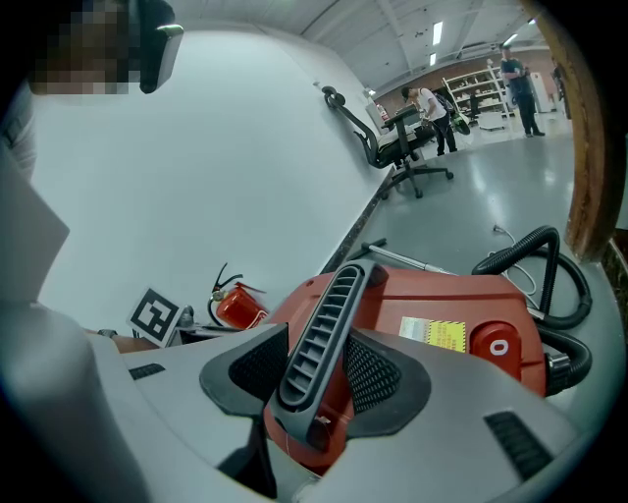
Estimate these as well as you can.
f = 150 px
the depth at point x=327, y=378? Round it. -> Approx. 0.07 meters
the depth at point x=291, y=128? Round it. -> Approx. 0.76 meters
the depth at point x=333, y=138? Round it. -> Approx. 1.01 meters
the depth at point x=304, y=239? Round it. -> Approx. 0.79 meters
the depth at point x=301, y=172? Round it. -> Approx. 0.79 meters
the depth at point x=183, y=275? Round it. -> Approx. 0.42 meters
